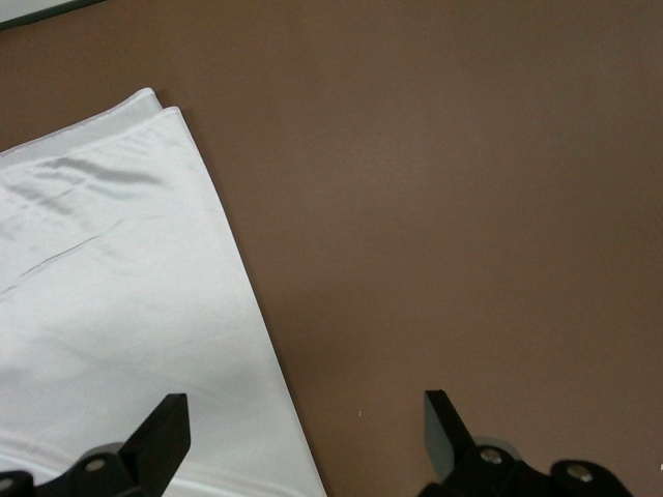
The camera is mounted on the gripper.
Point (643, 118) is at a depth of 59.6 cm.
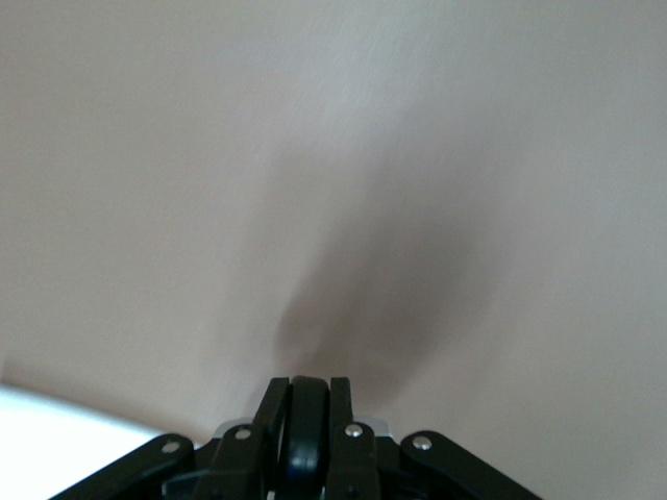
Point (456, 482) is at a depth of 9.3 cm.
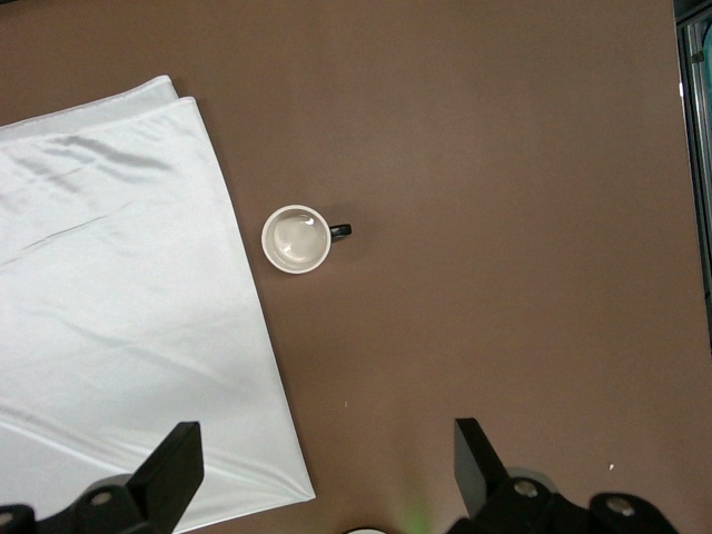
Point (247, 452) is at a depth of 71.9 cm.
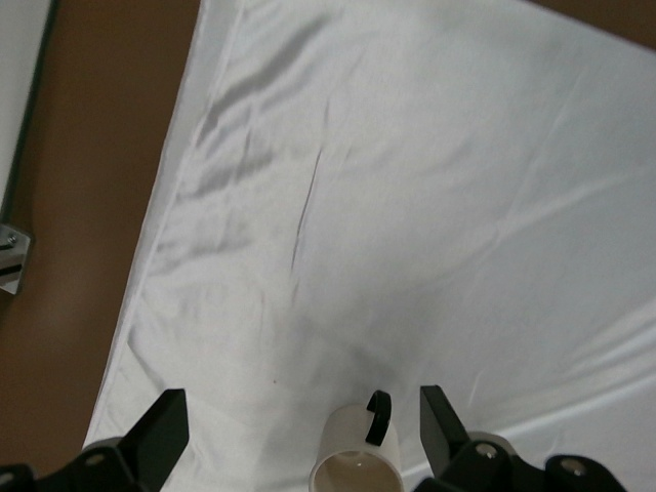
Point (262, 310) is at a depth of 45.6 cm.
